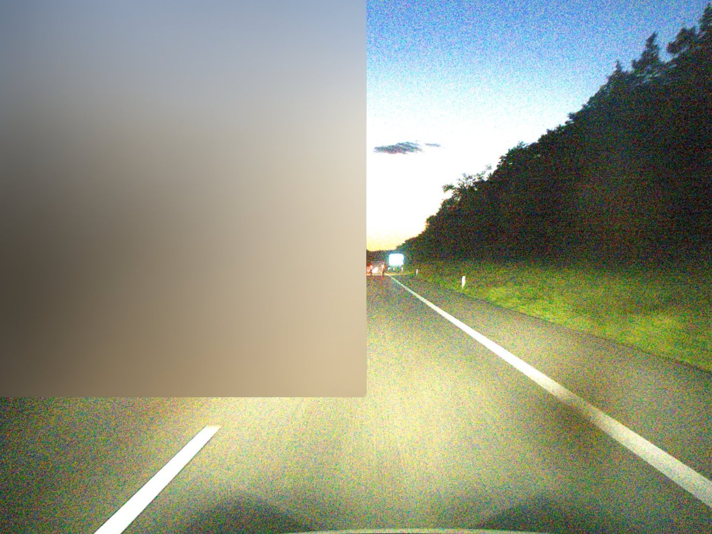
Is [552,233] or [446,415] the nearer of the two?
[446,415]

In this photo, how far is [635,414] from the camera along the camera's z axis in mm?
7647

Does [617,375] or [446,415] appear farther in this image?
[617,375]

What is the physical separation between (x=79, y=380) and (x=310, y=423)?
3.99 metres

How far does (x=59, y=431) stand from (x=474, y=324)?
565 inches

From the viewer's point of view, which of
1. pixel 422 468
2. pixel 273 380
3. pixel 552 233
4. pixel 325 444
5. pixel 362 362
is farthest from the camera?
pixel 552 233

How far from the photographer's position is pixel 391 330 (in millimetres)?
17134

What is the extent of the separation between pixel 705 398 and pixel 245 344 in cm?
828

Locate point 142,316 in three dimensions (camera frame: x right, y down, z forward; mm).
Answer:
(-6108, 1358, 20939)

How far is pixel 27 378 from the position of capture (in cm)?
962

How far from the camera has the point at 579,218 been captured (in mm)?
42621

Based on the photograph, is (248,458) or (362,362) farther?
(362,362)

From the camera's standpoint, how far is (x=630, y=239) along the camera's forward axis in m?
33.0

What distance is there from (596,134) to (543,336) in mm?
56150

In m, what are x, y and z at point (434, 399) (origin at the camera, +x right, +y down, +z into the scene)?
(0.92, 1.49, 8.41)

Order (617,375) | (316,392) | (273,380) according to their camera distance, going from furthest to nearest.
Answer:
(617,375) > (273,380) > (316,392)

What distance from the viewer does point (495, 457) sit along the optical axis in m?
5.81

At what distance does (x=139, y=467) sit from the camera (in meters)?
5.52

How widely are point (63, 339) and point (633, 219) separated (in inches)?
1203

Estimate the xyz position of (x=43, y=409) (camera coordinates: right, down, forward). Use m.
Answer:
(-3.20, 1.39, 7.54)

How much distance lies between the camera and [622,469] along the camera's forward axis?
5.58 m

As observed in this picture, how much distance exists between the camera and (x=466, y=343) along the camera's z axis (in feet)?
48.3

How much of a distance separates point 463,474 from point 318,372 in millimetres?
5256
